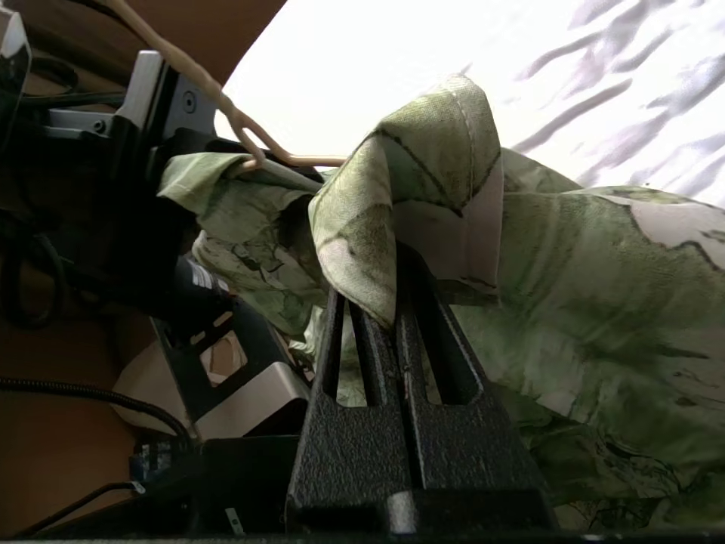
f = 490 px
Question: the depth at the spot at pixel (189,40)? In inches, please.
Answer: Approximately 52.7 in.

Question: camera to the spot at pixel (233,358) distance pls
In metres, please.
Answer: Approximately 0.623 m.

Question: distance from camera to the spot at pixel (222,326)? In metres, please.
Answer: Approximately 0.646 m.

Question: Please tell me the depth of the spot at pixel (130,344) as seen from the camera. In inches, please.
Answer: Approximately 73.7 in.

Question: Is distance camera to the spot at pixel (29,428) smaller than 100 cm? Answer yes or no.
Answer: No.

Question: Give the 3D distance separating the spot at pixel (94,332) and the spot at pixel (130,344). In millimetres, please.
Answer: Approximately 145 mm.

